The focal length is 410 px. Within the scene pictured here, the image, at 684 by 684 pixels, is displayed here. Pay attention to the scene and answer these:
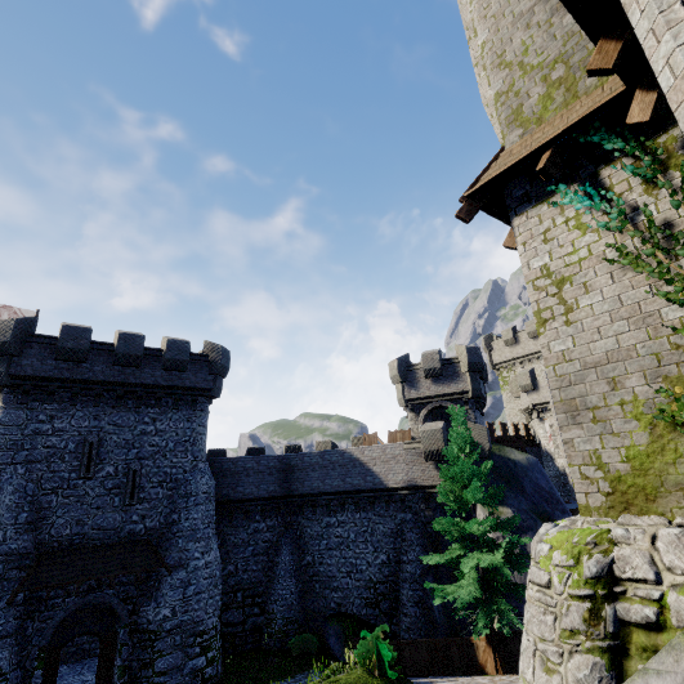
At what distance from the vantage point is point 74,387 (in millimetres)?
22084

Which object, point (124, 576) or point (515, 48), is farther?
point (124, 576)

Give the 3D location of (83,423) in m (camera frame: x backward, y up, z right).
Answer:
(-22.25, -4.05, -13.19)

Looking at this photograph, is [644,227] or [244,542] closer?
[644,227]

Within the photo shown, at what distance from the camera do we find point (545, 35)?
722 centimetres

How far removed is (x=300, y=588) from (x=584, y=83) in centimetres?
2849

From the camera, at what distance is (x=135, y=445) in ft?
76.7

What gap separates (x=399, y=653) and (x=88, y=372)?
20.8 metres

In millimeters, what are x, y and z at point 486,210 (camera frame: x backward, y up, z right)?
(-7936, 2647, 2907)

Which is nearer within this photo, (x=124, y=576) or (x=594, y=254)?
(x=594, y=254)

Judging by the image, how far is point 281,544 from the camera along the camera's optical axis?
2748cm

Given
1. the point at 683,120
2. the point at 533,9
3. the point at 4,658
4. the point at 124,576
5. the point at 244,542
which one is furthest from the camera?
the point at 244,542

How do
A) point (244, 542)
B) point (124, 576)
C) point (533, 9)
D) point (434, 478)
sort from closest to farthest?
1. point (533, 9)
2. point (124, 576)
3. point (434, 478)
4. point (244, 542)

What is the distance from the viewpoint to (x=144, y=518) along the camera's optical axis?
2274 cm

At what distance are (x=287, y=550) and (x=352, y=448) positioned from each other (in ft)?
24.4

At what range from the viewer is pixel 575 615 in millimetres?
4977

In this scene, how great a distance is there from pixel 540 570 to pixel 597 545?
2.66 ft

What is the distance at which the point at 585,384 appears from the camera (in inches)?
236

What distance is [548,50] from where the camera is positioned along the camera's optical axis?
23.4 feet

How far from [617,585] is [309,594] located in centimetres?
2545

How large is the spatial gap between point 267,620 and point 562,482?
26481mm

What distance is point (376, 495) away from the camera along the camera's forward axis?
85.0 ft

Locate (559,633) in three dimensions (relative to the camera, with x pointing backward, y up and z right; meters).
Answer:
(-5.05, -3.46, 2.62)
